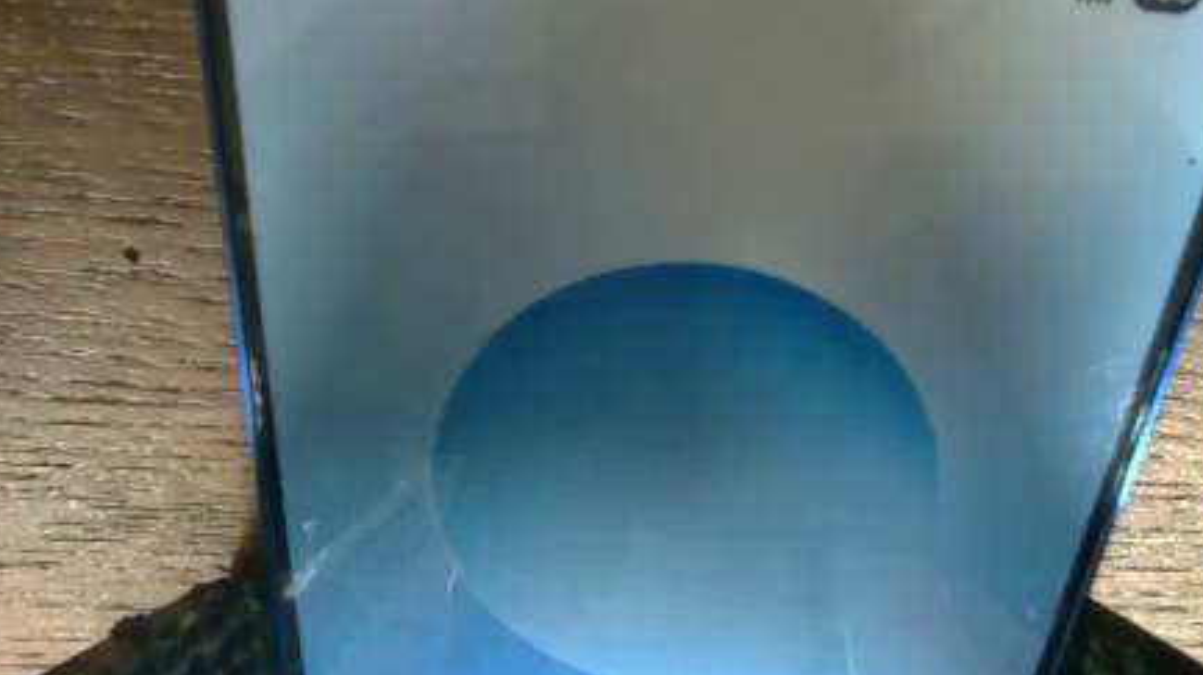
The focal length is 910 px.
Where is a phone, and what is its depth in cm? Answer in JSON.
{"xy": [732, 151], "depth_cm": 6.5}
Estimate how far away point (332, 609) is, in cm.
8.5
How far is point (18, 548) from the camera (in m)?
0.094
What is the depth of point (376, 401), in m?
0.075
